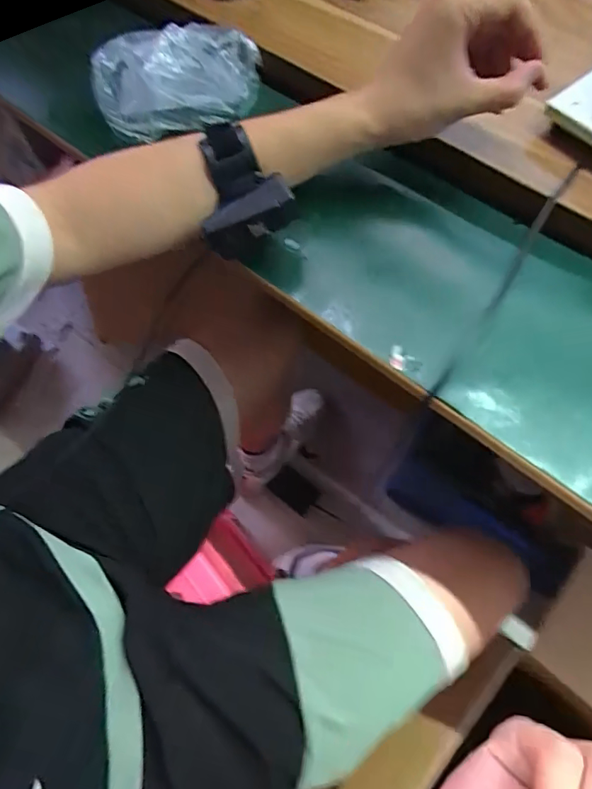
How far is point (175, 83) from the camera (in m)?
0.382
